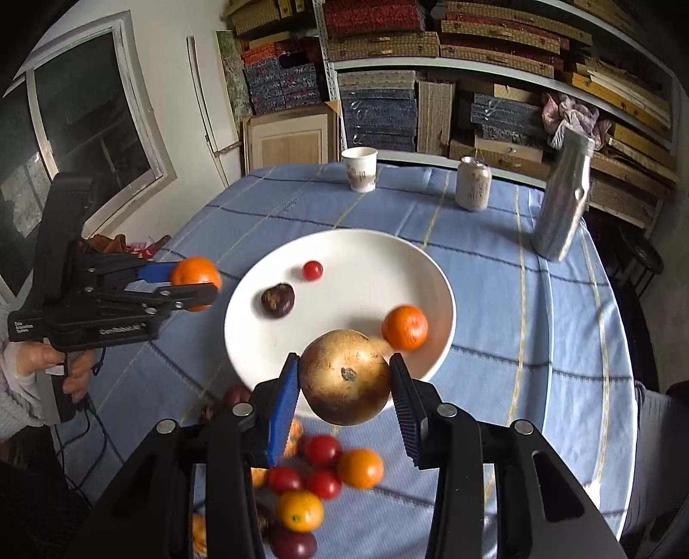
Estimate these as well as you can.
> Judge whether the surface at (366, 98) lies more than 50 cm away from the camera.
yep
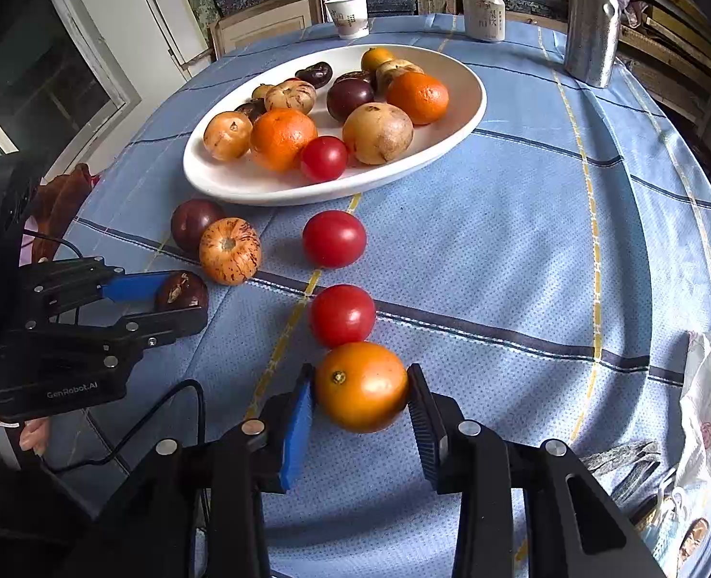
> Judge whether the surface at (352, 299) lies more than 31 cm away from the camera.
nope
